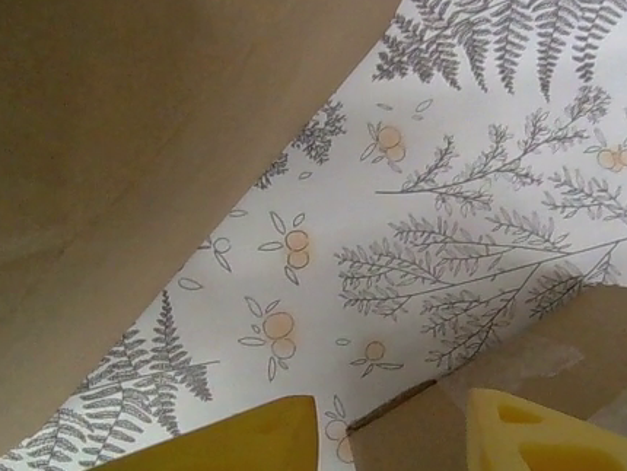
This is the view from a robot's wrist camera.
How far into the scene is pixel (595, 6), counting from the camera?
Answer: ~25.8 cm.
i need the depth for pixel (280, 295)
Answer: ~25.0 cm.
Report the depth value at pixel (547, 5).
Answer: ~25.7 cm.
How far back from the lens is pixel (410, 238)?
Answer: ~25.2 cm.
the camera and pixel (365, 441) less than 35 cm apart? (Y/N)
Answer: Y.
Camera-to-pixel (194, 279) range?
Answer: ~24.9 cm.
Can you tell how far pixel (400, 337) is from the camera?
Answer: ~25.0 cm.
